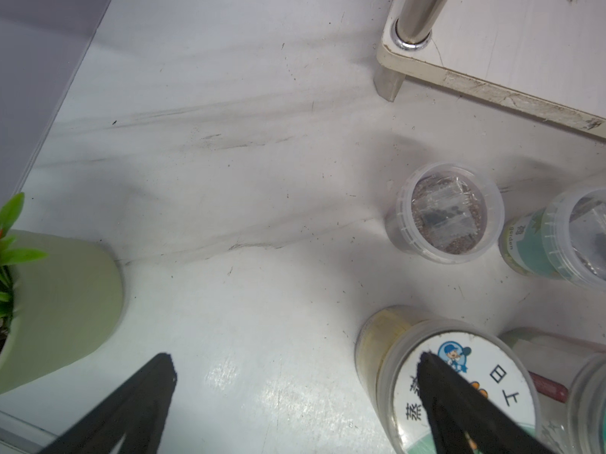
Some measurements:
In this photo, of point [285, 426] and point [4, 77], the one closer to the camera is point [285, 426].
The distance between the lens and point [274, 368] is 22.3 centimeters.
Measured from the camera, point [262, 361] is 22.4 centimeters away.
